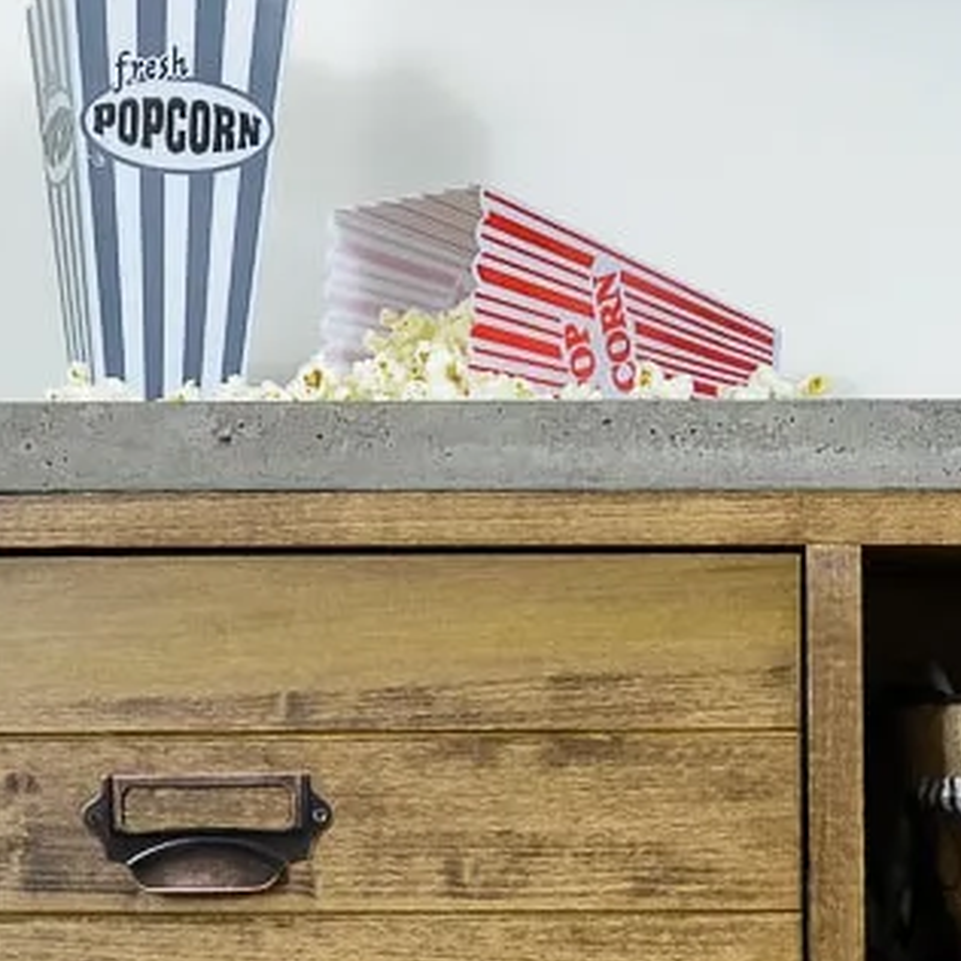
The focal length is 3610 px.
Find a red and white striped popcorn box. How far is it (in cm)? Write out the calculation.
Position in the image: (530, 293)
Endpoints: (329, 244), (780, 354)
Span in pixels = sqrt((780 - 329)^2 + (354 - 244)^2) = 464 px
True span ≈ 17.5 cm
Depth = focal length * true span / span in pixels = 3610 * 17.5 / 464 = 136.2 cm
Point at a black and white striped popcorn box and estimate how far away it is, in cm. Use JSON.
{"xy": [156, 162], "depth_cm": 133.9}
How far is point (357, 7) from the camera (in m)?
1.484
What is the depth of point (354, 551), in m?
1.217
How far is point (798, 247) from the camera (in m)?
1.489
